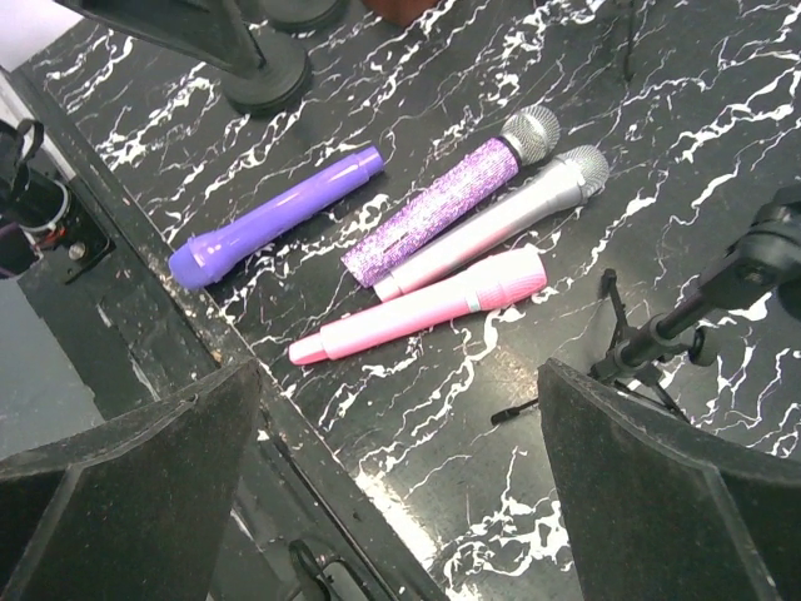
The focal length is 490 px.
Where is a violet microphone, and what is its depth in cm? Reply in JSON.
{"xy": [527, 140], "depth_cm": 44.4}
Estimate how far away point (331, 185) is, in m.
0.48
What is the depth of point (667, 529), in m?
0.08
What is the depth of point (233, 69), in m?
0.25
